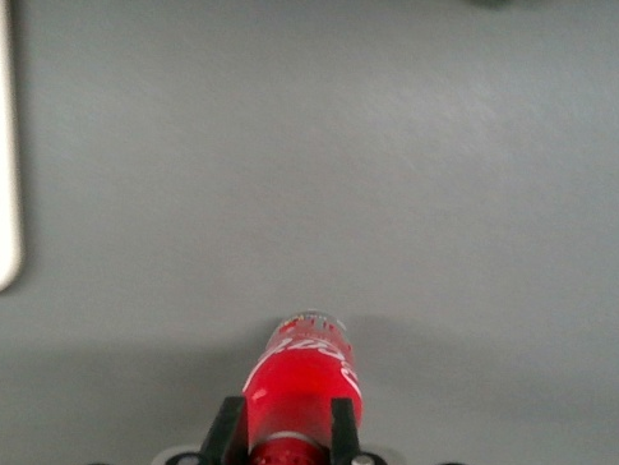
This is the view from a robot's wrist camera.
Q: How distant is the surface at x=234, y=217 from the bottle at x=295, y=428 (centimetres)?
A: roughly 24.0 cm
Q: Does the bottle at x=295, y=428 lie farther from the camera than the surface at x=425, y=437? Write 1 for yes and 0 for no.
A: 0
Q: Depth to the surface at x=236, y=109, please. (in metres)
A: Approximately 0.366 m.
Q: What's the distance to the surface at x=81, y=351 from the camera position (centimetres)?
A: The camera is 37.2 cm from the surface at x=81, y=351.
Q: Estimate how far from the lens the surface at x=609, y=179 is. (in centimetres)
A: I'd say 36.2 cm.
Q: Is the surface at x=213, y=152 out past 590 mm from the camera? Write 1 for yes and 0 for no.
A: 0
